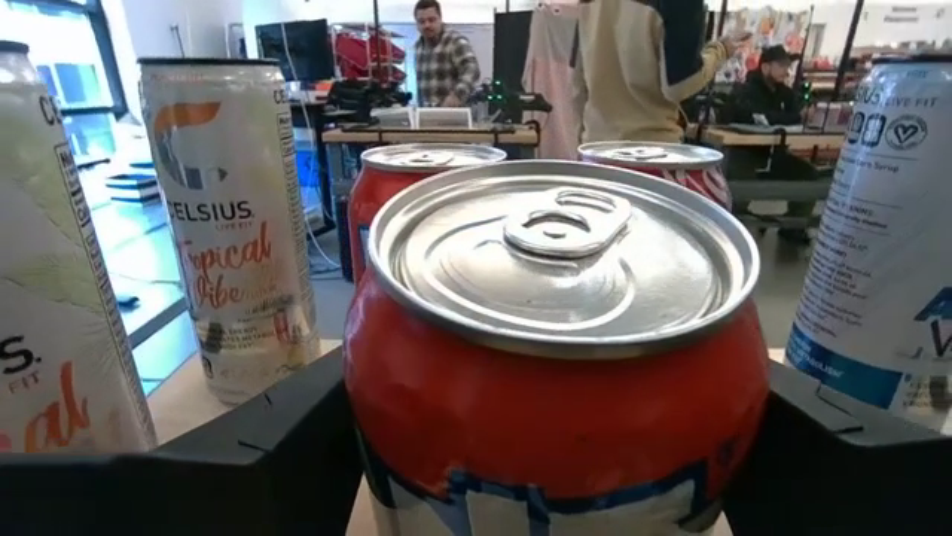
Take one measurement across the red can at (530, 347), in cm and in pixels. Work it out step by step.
True size ~ 6.3 cm
Opposite edges: (344, 347), (765, 347)
Size in the image = 765 - 344 = 421 px
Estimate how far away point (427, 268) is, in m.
0.07
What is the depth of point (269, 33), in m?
3.03
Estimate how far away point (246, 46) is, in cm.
423.3
